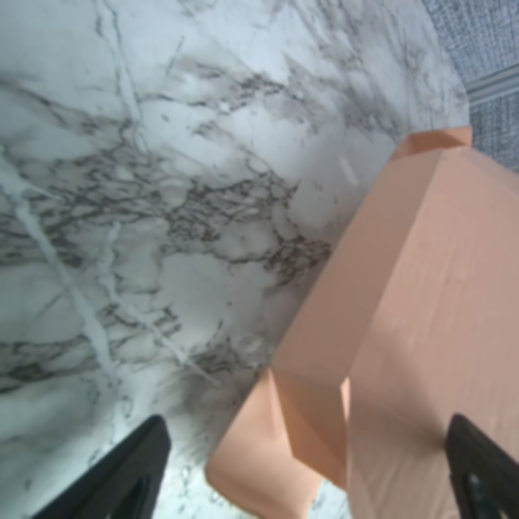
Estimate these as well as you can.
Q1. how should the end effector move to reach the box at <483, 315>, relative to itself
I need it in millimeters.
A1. 76 millimetres to the right; 15 millimetres up; 37 millimetres forward

